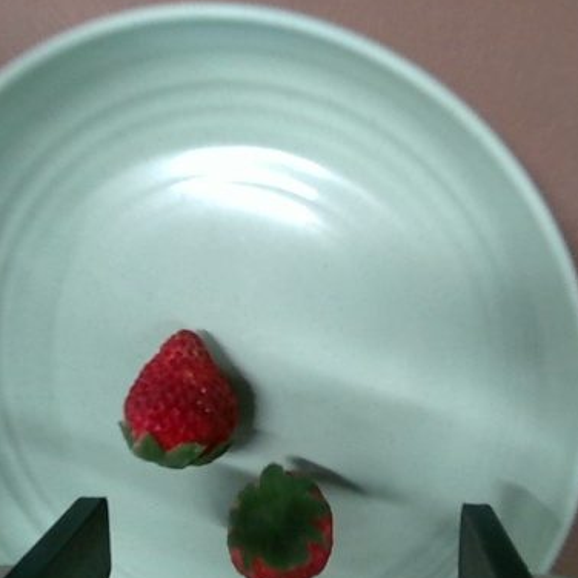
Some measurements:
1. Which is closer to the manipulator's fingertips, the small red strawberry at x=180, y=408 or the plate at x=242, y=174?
the small red strawberry
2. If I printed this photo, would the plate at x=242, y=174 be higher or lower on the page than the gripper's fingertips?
higher
